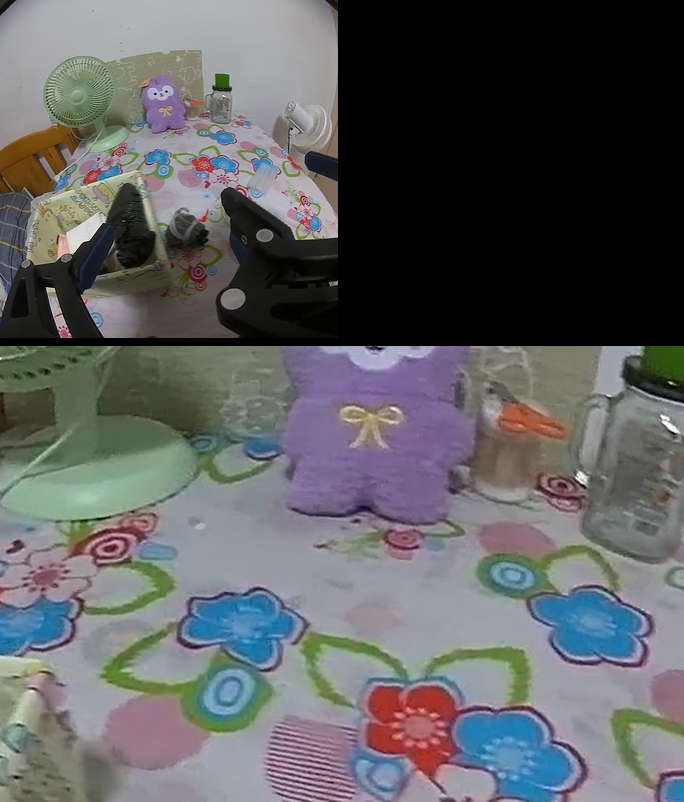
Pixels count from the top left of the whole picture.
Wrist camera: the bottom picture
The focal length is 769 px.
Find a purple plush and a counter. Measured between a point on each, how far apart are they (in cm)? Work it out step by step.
Purple plush: at (377, 388), depth ≈ 52.2 cm
Counter: at (569, 599), depth ≈ 48.7 cm
Offset across the image ≈ 19.7 cm
Depth offset = 52.2 - 48.7 = 3.5 cm
Distance = sqrt(offset across the image^2 + depth offset^2) = sqrt(19.7^2 + 3.5^2) = 20.0 cm
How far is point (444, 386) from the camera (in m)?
0.54
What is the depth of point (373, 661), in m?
0.43
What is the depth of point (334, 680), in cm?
41.3
